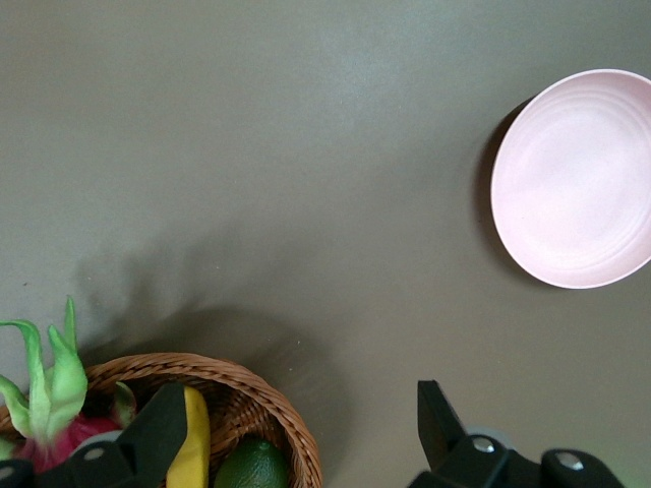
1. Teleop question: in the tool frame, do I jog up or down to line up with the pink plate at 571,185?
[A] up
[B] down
A
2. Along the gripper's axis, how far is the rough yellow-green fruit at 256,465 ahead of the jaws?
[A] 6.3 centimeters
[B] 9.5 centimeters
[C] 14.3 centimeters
C
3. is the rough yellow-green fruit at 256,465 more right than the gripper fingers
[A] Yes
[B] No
B
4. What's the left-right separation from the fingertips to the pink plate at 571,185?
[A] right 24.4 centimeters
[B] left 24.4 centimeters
A
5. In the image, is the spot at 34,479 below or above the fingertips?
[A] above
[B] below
B
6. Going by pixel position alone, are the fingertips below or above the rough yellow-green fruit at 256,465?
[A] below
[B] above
B
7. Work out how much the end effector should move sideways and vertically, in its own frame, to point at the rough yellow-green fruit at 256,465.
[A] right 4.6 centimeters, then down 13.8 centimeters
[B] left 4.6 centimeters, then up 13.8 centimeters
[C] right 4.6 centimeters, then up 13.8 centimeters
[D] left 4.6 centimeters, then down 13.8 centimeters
D
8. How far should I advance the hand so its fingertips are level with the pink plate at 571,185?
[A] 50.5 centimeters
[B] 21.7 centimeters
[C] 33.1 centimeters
B
